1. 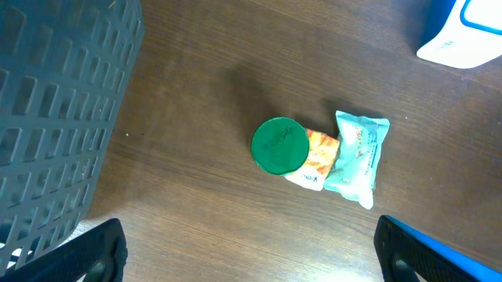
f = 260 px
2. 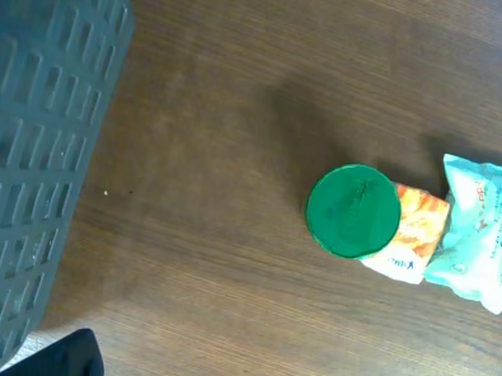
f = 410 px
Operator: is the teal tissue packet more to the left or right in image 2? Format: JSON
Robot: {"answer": "right"}
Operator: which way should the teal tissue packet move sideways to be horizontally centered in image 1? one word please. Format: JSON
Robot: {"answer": "left"}
